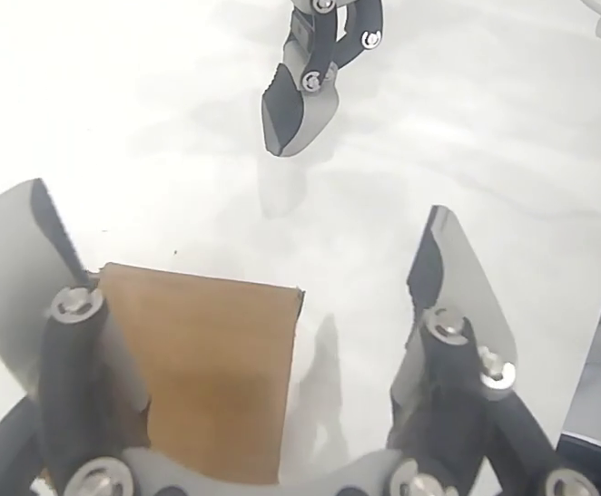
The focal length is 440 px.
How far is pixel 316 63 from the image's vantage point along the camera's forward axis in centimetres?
18.2

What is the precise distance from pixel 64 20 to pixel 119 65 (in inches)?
2.76

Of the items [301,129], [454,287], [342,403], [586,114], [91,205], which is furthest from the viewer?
[586,114]

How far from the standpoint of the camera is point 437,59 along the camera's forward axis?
316 millimetres

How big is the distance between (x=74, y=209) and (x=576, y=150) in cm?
33.3

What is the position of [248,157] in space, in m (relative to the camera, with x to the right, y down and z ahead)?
(-0.034, -0.060, 0.282)

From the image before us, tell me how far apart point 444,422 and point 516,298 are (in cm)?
21.1

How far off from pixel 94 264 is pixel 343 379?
159 mm

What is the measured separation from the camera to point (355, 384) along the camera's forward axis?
0.242 m

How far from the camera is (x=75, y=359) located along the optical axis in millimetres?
76

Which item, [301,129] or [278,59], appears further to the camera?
[278,59]

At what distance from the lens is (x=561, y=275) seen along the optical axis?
0.268 m

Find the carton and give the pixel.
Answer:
[214,365]

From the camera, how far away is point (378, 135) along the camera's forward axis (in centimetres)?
29.2

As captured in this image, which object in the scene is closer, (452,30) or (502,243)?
(502,243)

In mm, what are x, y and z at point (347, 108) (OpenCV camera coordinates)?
(33, -97, 298)

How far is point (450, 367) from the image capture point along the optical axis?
87 mm

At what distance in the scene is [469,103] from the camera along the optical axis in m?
0.304
